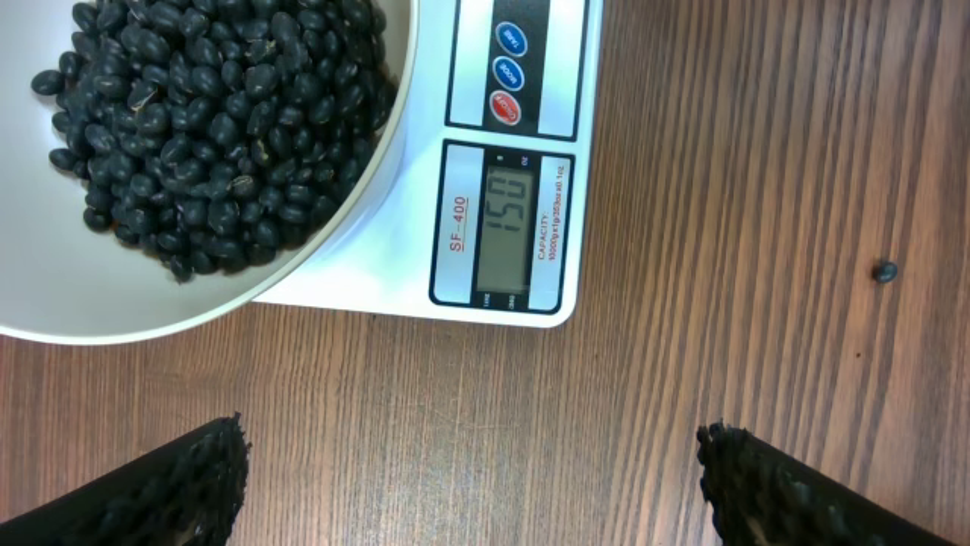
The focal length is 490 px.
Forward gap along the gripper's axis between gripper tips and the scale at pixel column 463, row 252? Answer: Measured along the approach axis, the fingertips are short of the scale at pixel column 463, row 252 by 11.5cm.
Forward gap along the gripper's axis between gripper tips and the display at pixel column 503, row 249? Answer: Measured along the approach axis, the fingertips are short of the display at pixel column 503, row 249 by 11.7cm.
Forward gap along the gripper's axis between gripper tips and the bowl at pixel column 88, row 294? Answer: Measured along the approach axis, the fingertips are short of the bowl at pixel column 88, row 294 by 6.1cm.
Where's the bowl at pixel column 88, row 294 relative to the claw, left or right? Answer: The bowl at pixel column 88, row 294 lies to the gripper's left.
